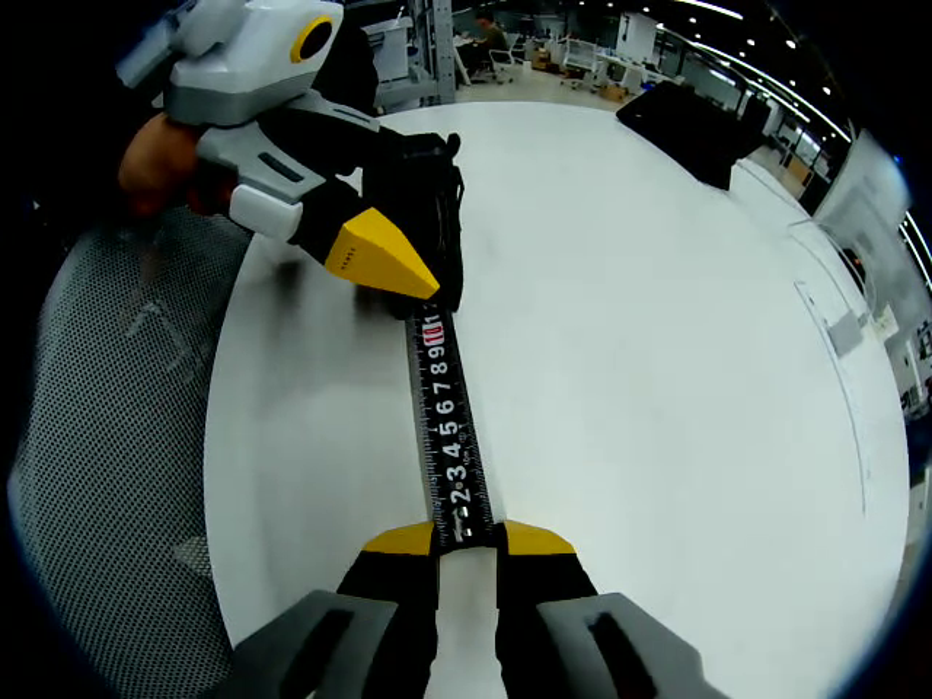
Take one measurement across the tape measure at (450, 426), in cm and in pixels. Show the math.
Actual span: about 2.2 cm
Edges: (419, 432), (472, 422)
Span in pixels = sqrt((472 - 419)^2 + (432 - 422)^2) = 54 px
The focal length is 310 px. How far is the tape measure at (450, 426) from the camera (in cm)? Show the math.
Depth = focal length * actual span / span in pixels = 310 * 2.2 / 54 = 12.6 cm
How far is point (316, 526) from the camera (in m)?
0.124
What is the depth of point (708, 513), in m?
0.116
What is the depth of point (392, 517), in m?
0.128
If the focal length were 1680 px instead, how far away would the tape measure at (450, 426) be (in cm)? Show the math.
Depth = focal length * actual span / span in pixels = 1680 * 2.2 / 54 = 68.4 cm
